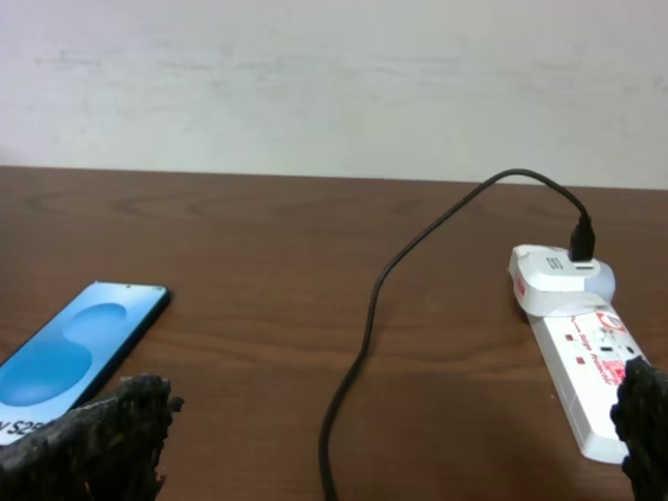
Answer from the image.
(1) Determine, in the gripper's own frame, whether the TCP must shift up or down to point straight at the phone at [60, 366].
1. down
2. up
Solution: 1
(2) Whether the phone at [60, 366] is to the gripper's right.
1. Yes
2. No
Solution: 2
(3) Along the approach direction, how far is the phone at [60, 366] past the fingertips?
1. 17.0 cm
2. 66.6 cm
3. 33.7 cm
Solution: 1
